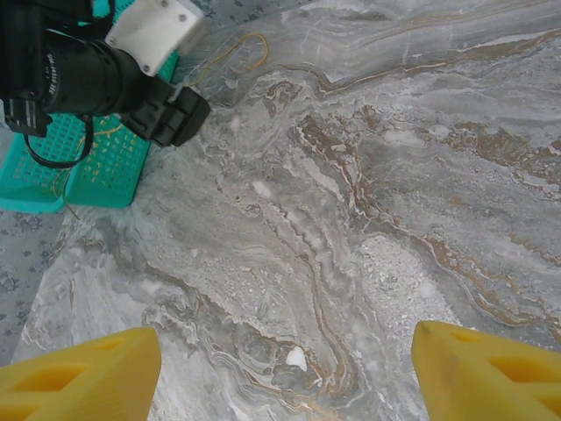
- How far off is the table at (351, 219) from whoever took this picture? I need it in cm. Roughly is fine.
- Maybe 31 centimeters.
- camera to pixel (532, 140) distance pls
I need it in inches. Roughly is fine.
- Approximately 10 inches.
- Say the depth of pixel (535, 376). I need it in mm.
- Depth: 69 millimeters.
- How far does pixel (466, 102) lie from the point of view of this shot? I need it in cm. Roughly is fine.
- It's roughly 29 centimeters from the lens.
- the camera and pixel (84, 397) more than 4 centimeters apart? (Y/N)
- Y
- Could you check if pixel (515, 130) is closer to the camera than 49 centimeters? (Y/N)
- Y
